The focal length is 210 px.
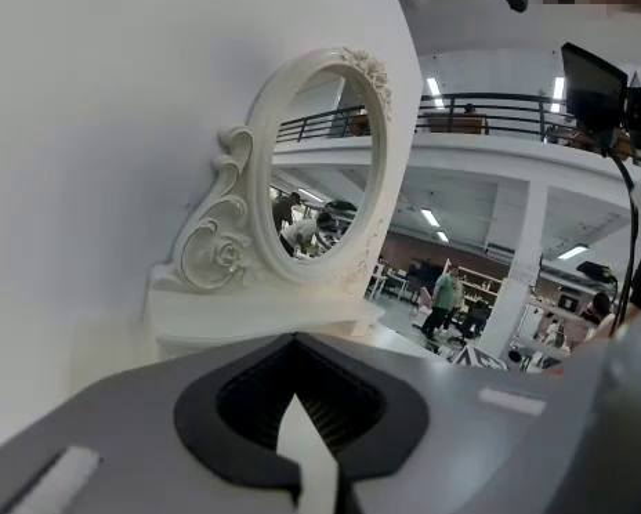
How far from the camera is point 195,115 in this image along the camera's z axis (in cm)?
27.7

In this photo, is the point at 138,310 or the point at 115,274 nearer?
the point at 115,274

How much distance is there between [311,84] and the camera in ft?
1.292

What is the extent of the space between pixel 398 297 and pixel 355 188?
11.221 feet

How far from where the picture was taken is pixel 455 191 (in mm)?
3285

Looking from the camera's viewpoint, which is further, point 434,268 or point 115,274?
point 434,268

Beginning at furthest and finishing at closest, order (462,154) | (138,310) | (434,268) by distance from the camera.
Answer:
(434,268), (462,154), (138,310)

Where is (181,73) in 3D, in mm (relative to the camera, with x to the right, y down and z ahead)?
(-230, -310, 228)

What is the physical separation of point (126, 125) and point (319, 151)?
13.097 feet

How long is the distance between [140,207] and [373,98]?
2.323 feet

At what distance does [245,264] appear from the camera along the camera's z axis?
1.390ft

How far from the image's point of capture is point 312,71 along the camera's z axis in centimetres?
36.0

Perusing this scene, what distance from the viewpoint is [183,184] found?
12.19 inches

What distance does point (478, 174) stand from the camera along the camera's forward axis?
2.180 m

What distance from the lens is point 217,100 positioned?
0.958ft

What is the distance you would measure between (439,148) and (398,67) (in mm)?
2221

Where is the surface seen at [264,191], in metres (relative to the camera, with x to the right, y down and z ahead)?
(-0.108, -0.128, 0.383)

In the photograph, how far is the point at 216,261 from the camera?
0.356 m

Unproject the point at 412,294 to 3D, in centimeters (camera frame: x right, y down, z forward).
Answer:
(252.0, 106.5, 562.3)

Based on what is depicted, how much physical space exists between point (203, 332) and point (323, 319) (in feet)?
0.963

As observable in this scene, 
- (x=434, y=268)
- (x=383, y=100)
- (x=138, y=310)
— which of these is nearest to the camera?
(x=138, y=310)

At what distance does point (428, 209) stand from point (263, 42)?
487.5 cm

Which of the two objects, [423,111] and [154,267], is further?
[423,111]
